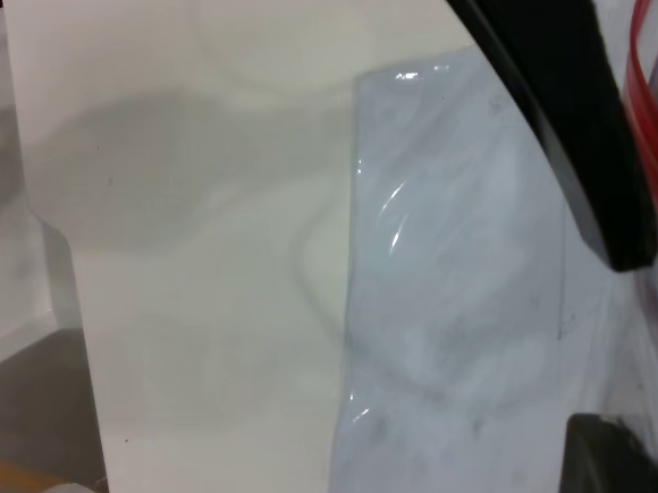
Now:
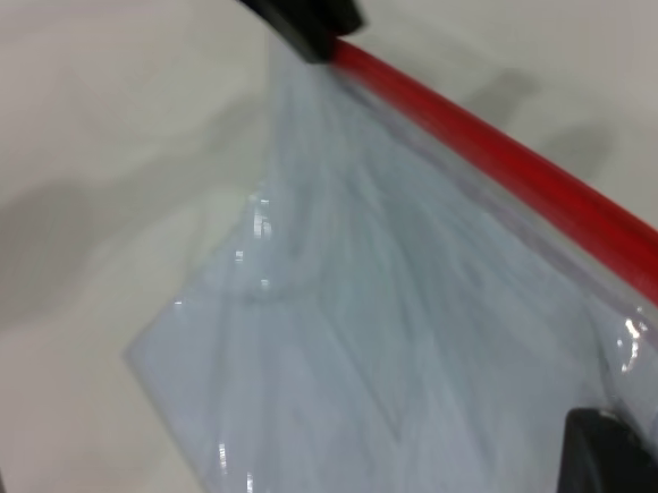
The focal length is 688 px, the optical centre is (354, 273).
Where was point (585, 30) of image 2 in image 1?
out of view
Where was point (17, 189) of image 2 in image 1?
[150, 69]
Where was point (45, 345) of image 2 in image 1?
[159, 247]
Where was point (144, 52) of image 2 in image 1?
out of view
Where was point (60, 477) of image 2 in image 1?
[156, 394]
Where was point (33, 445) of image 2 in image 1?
[131, 351]
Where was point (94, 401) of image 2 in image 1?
[205, 322]
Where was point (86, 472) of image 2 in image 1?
[185, 396]
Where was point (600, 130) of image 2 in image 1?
out of view
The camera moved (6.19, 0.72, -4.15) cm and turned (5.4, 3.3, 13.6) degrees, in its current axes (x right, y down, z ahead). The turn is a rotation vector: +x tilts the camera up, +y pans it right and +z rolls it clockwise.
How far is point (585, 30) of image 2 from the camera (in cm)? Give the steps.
Same point in image 1: out of view, so can't triangulate
Estimated depth ≈ 36.8 cm
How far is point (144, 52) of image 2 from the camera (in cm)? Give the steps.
Same point in image 1: out of view, so can't triangulate
Estimated depth ≈ 54.6 cm
